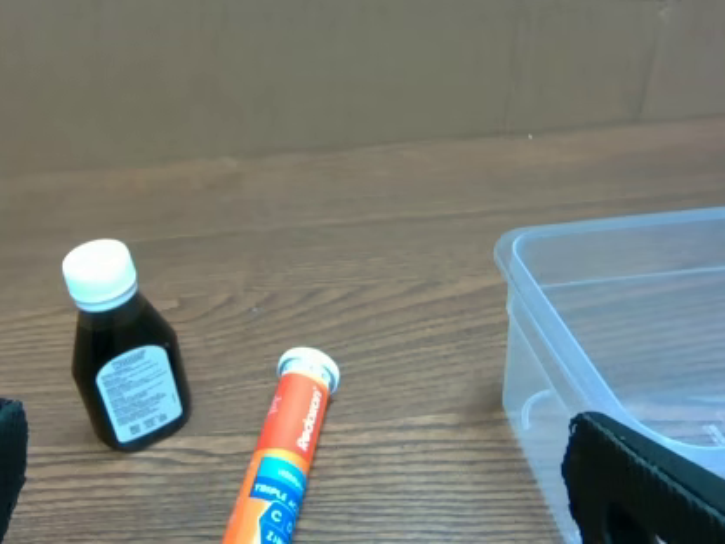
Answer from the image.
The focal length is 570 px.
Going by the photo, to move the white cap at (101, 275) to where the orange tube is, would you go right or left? right
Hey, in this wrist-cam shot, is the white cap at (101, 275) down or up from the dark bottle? up
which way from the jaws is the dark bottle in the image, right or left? left
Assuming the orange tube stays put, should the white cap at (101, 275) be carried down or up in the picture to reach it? down
